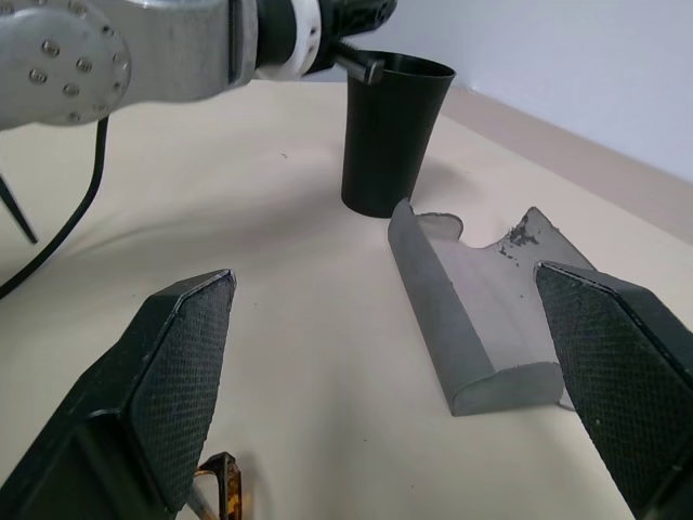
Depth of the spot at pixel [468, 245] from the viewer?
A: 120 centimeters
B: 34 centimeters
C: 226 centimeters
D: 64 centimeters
B

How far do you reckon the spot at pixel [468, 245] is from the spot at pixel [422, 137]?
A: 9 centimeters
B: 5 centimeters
A

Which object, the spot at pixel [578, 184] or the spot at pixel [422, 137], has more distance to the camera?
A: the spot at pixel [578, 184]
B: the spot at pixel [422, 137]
A

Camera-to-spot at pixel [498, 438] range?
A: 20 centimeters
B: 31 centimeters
A

